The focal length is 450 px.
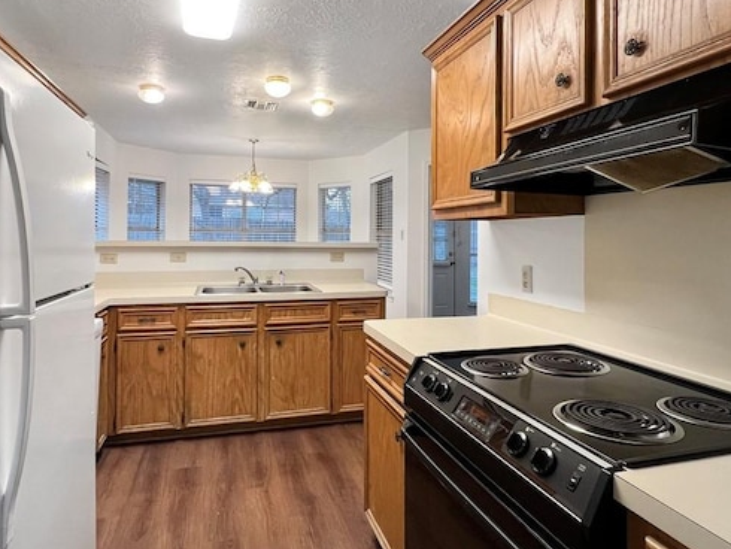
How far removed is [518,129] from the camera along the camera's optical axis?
1525 millimetres

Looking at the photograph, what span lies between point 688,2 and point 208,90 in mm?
2936

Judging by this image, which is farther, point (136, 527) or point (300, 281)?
point (300, 281)

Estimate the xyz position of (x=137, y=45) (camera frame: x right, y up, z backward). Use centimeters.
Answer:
(-124, 125, -236)

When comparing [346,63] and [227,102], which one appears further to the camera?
[227,102]

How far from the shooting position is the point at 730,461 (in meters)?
0.82

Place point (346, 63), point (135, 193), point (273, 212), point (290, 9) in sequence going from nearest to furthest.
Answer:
point (290, 9)
point (346, 63)
point (135, 193)
point (273, 212)

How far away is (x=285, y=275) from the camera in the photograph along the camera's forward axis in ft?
12.2

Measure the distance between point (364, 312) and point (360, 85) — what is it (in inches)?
63.0

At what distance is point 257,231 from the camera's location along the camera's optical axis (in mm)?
6440

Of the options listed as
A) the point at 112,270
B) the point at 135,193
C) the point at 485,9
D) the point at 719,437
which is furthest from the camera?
the point at 135,193

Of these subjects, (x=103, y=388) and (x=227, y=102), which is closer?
(x=103, y=388)

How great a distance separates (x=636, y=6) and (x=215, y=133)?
167 inches

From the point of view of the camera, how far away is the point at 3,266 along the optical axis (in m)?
0.91

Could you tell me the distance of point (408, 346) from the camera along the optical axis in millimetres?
1607

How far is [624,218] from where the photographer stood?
1500mm

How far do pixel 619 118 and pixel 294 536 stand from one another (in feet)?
6.68

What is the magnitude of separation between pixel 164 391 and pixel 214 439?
460 mm

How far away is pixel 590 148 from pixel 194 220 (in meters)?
5.81

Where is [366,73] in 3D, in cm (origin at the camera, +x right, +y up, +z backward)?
(0, 130, -284)

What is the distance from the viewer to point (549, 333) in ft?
6.00

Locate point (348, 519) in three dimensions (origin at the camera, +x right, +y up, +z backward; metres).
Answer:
(-0.09, -1.16, -2.18)

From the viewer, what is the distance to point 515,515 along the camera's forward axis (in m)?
0.97
